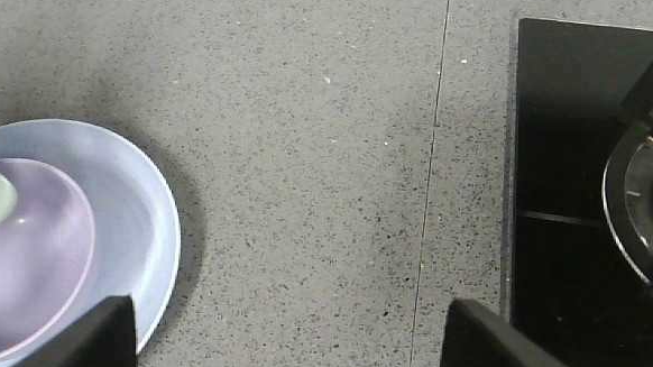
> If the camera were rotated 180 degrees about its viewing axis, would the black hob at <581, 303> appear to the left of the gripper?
Yes
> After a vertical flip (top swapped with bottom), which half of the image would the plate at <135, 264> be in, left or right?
Left
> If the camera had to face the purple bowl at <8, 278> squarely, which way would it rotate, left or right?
Left
